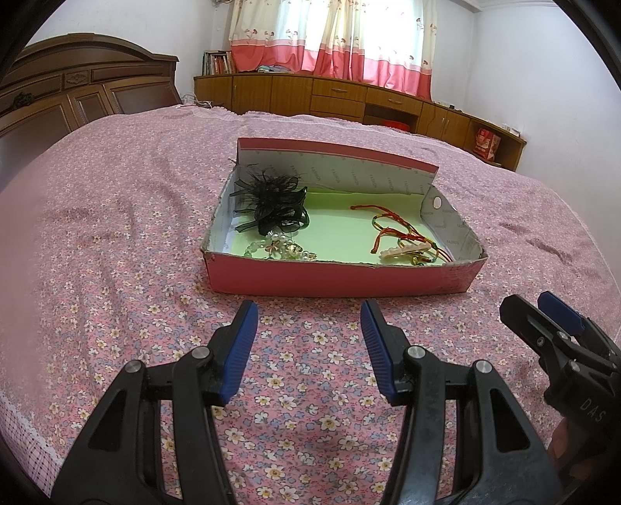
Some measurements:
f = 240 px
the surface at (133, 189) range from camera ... 303 mm
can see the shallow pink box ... Y
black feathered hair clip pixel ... (272, 204)
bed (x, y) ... (116, 233)
